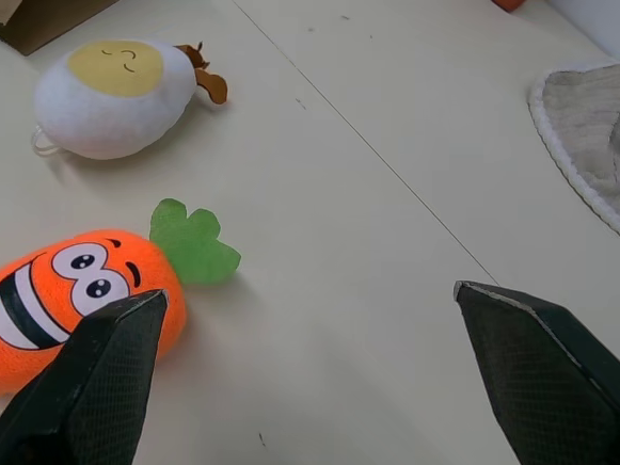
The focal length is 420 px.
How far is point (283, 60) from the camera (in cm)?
36.5
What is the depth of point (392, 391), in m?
0.237
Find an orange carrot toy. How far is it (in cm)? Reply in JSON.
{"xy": [12, 327], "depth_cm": 16.0}
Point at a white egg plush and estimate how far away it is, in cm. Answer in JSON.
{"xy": [111, 96], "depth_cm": 23.2}
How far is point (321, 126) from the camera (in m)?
0.337
